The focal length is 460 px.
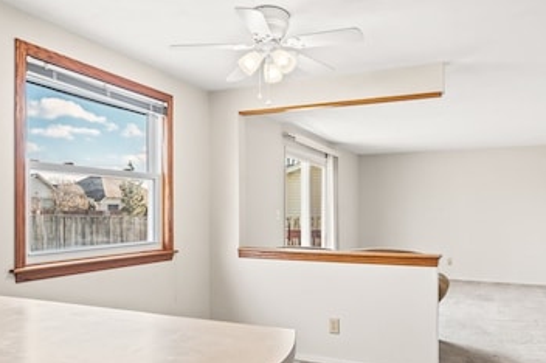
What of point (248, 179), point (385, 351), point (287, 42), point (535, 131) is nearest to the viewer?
point (287, 42)

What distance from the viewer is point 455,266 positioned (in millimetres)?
7569

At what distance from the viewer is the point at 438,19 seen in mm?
2586

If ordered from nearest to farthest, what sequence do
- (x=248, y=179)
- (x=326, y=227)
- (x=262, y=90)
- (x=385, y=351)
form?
(x=385, y=351) → (x=262, y=90) → (x=248, y=179) → (x=326, y=227)

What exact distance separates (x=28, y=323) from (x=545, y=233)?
7.65 metres

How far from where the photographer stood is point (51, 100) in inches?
111

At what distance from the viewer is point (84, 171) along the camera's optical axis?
9.73 ft

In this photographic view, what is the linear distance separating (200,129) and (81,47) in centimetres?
128

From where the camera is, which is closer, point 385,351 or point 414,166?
point 385,351

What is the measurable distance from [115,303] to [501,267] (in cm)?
643

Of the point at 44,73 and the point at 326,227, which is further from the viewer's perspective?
the point at 326,227

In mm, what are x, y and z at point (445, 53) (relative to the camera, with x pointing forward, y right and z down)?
(3135, 1174, -857)

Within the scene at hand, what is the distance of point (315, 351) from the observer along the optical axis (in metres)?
3.54

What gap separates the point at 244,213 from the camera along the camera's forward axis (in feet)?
13.3

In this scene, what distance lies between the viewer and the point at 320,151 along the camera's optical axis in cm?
662

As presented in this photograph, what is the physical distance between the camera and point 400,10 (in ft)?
8.14

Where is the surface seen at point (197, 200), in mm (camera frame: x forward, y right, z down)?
(3911, -633, 175)

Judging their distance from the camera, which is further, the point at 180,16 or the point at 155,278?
the point at 155,278

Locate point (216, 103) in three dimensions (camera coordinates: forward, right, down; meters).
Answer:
(4.12, -0.49, -0.68)

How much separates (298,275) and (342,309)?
1.45ft

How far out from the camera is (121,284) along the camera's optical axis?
3.10 metres

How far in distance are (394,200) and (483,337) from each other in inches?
163

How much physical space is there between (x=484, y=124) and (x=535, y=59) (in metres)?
2.40
